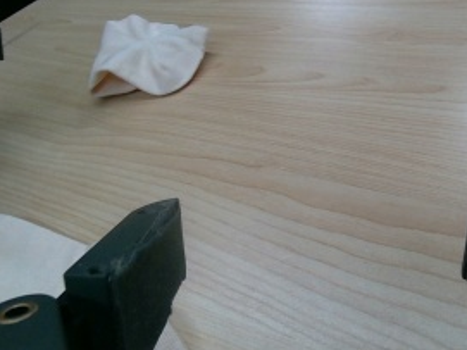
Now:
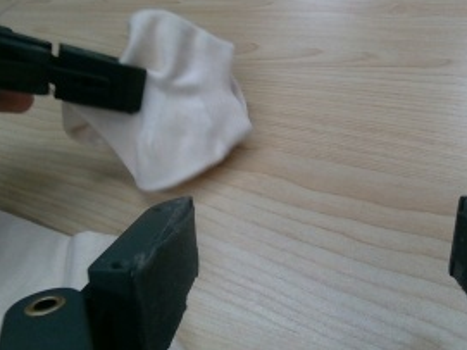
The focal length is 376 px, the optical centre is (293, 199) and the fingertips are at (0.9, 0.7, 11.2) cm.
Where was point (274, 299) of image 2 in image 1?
[273, 306]
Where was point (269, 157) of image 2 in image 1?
[271, 175]
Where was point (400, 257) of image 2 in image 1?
[389, 271]
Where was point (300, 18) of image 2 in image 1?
[305, 43]
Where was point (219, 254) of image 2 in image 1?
[223, 264]
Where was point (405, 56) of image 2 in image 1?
[401, 81]
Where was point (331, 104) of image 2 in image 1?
[331, 126]
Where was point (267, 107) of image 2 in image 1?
[271, 127]
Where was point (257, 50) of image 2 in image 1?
[264, 73]
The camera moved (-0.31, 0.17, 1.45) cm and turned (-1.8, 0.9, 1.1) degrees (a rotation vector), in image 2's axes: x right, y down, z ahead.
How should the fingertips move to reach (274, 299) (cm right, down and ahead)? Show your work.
In image 1: (273, 306)
Lens distortion: small
Without the rotation = (273, 306) rotated by (1.8, -0.9, -1.1) degrees = (269, 294)
Shift in x = 269 − 274 = -5 px, too small to triangulate
Depth ≈ 15.4 cm
Right of the camera = (x − centre x) × depth ÷ focal length = (274 − 293) × 15.4 ÷ 376 = -0.8 cm
Down from the camera = (y − centre y) × depth ÷ focal length = (299 − 199) × 15.4 ÷ 376 = 4.1 cm
From the fingertips = (right, down, depth) − fingertips = (-0.8, 4.1, 15.4) − (0.9, 0.7, 11.2) = (-1.7, 3.4, 4.2) cm
If I closed now, would that point be between the fingertips? no
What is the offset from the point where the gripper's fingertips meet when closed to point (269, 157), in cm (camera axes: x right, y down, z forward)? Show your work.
In image 1: (271, 175)
Lens distortion: small
Without the rotation = (271, 175) rotated by (1.8, -0.9, -1.1) degrees = (264, 164)
Shift in y = 164 − 157 = 7 px, too small to triangulate
Depth ≈ 20.3 cm
Right of the camera = (x − centre x) × depth ÷ focal length = (269 − 293) × 20.3 ÷ 376 = -1.3 cm
Down from the camera = (y − centre y) × depth ÷ focal length = (157 − 199) × 20.3 ÷ 376 = -2.3 cm
From the fingertips = (right, down, depth) − fingertips = (-1.3, -2.3, 20.3) − (0.9, 0.7, 11.2) = (-2.2, -3.0, 9.1) cm
If I closed now, would that point be between the fingertips? no
